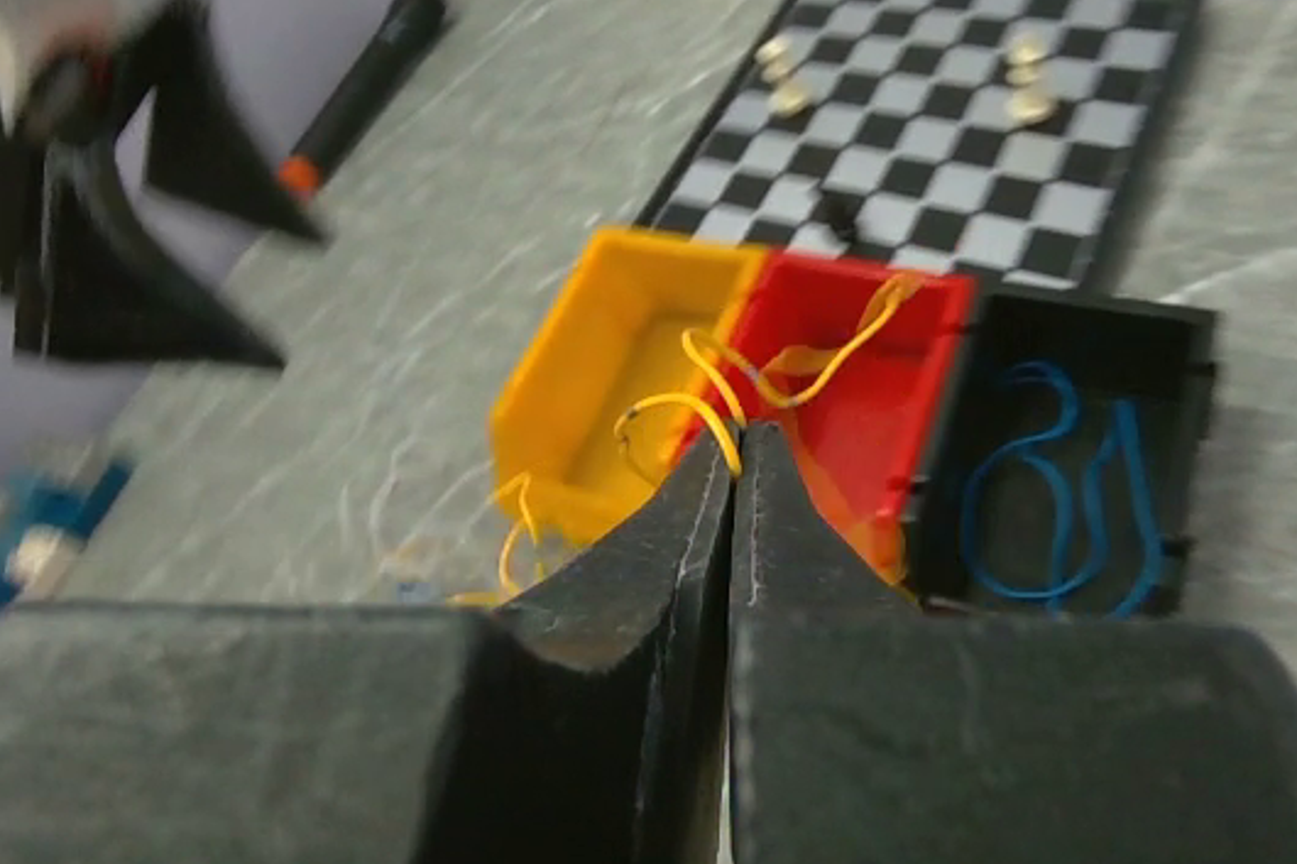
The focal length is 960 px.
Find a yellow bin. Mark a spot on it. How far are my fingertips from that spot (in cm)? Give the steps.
Where the fingertips would meet: pixel (742, 442), depth ~ 14.9 cm
Yellow bin: pixel (642, 285), depth ~ 62.0 cm
Ahead = object depth - fingertip depth = 62.0 - 14.9 = 47.1 cm
Right of the fingertips ~ -8.1 cm
Down from the fingertips ~ -4.3 cm
Total distance = sqrt(ahead**2 + right**2 + down**2) = sqrt(47.1**2 + (-8.1)**2 + (-4.3)**2) = 48.0 cm
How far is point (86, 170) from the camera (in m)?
0.300
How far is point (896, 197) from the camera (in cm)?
62.5
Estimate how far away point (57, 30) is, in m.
0.294
